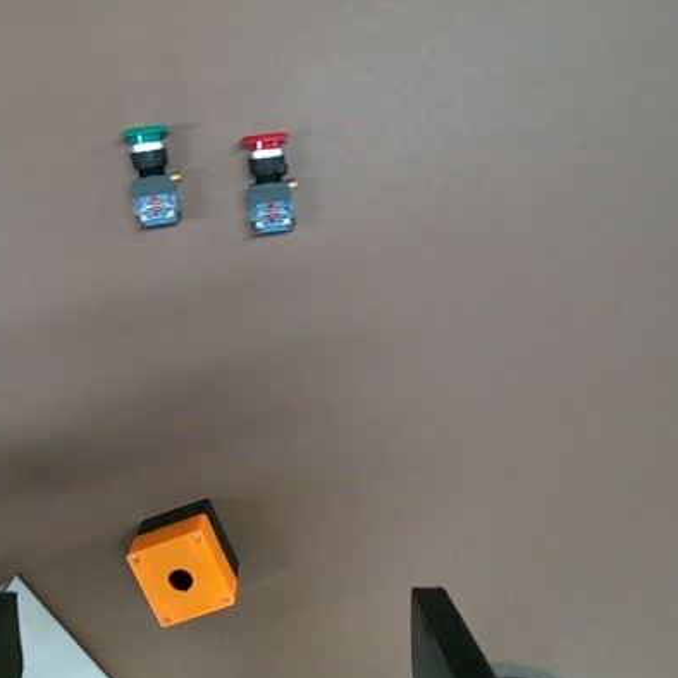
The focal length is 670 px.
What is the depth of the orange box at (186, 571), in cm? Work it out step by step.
Physical size: about 10.0 cm
Opposite edges: (163, 513), (204, 615)
Apparent size = sqrt((204 - 163)^2 + (615 - 513)^2) = 110 px
Distance = focal length * physical size / apparent size = 670 * 10.0 / 110 = 60.9 cm
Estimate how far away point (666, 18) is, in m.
0.51
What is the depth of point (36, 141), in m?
0.56
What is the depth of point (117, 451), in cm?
62.4
